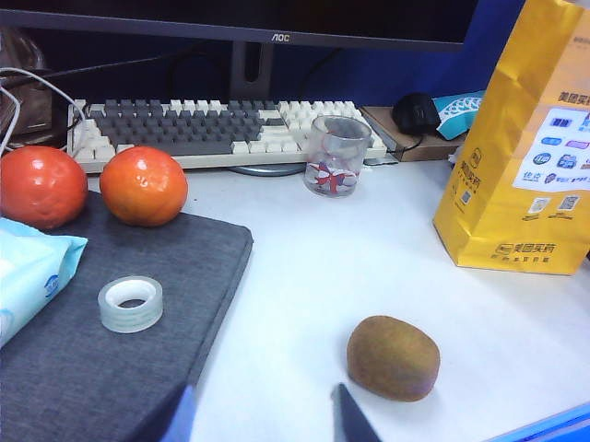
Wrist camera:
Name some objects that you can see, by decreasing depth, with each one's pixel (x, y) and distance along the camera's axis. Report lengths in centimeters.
- light blue tissue pack: [457, 113]; 74.5 cm
- black computer mouse: [415, 113]; 71.1 cm
- cardboard box: [432, 146]; 70.3 cm
- computer keyboard: [197, 133]; 56.3 cm
- clear glass cup: [337, 145]; 52.4 cm
- black computer monitor: [253, 27]; 51.5 cm
- yellow paper bag: [516, 196]; 43.0 cm
- clear tape roll: [117, 319]; 31.1 cm
- light blue tissue pack: [35, 266]; 31.0 cm
- brown kiwi: [392, 358]; 30.9 cm
- dark gray mat: [64, 377]; 28.1 cm

